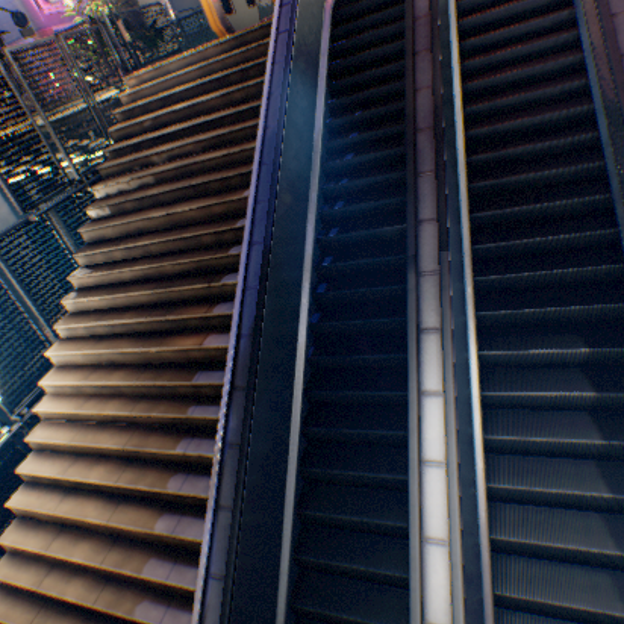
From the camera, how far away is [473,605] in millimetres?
4055

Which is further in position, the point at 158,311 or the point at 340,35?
the point at 340,35

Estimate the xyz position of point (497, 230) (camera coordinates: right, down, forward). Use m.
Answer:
(2.16, -0.97, 5.67)

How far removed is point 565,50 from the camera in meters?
5.98

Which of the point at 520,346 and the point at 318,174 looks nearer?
the point at 520,346

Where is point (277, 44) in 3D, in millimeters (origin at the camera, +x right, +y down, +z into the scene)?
(-493, -3833, 6549)

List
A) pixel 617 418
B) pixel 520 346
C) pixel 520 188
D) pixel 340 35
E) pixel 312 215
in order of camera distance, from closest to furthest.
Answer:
1. pixel 617 418
2. pixel 520 346
3. pixel 520 188
4. pixel 312 215
5. pixel 340 35

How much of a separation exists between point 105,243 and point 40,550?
4517mm

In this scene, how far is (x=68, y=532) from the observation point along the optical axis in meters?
6.62

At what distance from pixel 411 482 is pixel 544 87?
16.3 feet

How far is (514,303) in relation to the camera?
5.25 metres

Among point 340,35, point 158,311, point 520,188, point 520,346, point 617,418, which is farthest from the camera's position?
point 340,35

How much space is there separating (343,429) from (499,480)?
1638mm

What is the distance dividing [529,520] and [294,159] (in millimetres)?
4686

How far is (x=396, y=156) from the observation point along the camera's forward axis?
21.3 feet

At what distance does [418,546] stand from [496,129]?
474cm

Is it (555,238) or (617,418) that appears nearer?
(617,418)

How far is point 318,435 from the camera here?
18.9 feet

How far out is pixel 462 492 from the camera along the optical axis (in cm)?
410

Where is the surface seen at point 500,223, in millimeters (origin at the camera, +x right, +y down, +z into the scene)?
(2186, -1058, 5640)

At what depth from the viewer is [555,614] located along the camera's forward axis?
447 centimetres

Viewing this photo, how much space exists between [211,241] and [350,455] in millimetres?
3522

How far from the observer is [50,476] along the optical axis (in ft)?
22.4
